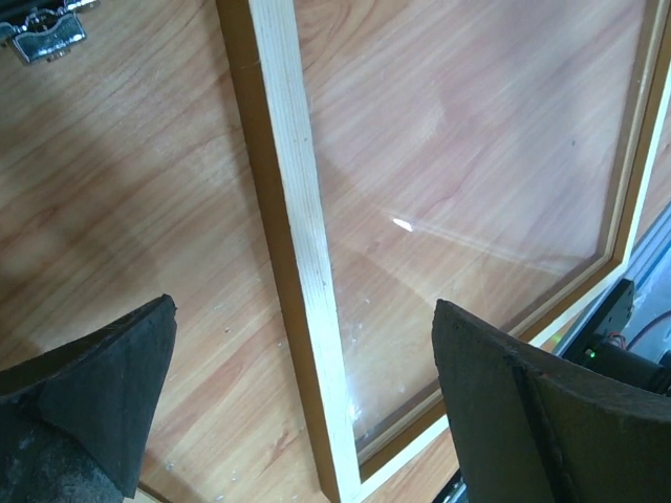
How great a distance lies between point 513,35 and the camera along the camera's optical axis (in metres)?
0.237

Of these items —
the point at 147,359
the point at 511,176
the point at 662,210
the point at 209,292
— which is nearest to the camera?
the point at 147,359

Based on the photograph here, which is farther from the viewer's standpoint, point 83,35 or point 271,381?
point 271,381

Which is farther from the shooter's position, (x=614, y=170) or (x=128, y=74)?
(x=614, y=170)

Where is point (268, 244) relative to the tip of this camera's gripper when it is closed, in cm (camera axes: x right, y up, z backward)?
(-1.5, 2.1, -3.1)

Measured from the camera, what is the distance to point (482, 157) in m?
0.256

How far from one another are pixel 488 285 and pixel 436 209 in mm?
91

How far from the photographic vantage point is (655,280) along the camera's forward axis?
56.7 cm

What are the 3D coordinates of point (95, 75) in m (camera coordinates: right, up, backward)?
(-0.068, 0.050, -0.123)

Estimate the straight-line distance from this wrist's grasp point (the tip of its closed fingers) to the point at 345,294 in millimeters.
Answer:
74

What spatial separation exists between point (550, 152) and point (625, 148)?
0.104m

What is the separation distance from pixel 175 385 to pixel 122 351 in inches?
3.13

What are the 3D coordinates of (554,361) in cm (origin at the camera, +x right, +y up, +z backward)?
(4.6, -2.3, -9.8)

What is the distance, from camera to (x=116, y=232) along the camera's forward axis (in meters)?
0.141

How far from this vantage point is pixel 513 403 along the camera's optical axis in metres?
0.094

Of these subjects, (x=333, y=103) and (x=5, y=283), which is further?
(x=333, y=103)

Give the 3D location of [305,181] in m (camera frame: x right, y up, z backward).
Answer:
(-0.011, 0.024, -0.157)

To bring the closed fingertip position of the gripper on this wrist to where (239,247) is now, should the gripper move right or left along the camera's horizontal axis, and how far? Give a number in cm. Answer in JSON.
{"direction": "left", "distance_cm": 2.6}

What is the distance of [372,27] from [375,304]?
0.426 ft

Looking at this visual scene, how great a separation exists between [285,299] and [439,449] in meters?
0.230

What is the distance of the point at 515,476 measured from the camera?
93mm

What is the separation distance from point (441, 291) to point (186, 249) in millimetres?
167

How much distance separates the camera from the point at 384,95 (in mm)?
195

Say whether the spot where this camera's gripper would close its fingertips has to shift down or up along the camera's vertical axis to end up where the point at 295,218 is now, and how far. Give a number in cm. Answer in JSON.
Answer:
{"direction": "up", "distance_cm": 3.0}

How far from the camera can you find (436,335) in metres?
0.145

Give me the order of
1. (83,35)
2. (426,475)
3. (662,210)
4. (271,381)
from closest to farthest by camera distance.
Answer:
(83,35) → (271,381) → (426,475) → (662,210)

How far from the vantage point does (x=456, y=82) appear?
8.71 inches
